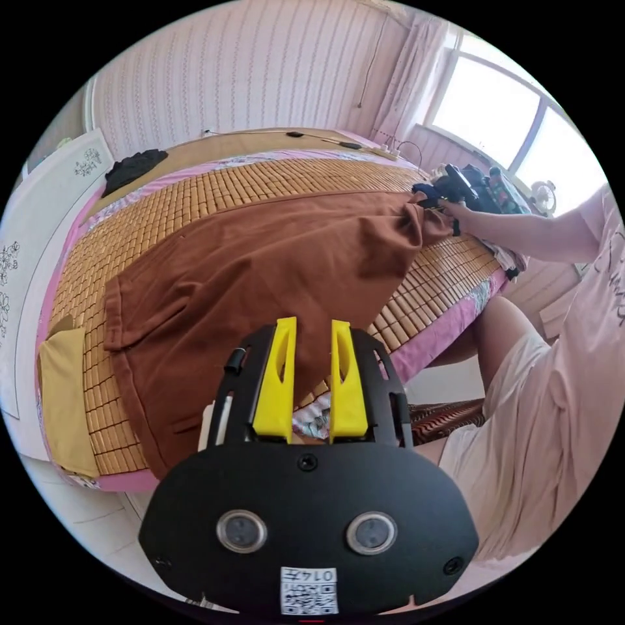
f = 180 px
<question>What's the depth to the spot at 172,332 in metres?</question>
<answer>Roughly 0.239 meters</answer>
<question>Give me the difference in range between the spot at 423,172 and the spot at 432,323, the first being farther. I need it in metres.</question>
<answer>Roughly 0.612 meters</answer>
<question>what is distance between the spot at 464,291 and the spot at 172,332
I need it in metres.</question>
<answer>Roughly 0.686 meters</answer>
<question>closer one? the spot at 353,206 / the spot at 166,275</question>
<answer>The spot at 166,275</answer>
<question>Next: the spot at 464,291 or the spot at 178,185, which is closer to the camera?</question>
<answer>The spot at 464,291</answer>
